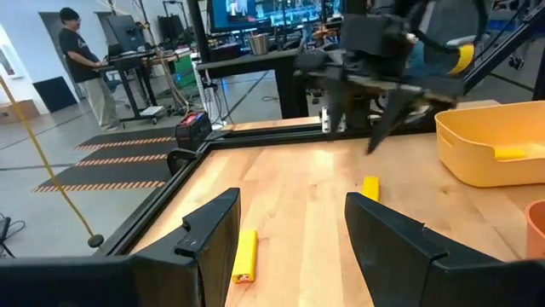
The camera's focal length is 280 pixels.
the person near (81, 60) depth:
3.47 m.
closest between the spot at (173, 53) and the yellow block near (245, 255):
The yellow block near (245, 255).
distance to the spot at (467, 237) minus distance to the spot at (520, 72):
-2.92 m.
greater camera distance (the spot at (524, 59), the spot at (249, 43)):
The spot at (524, 59).
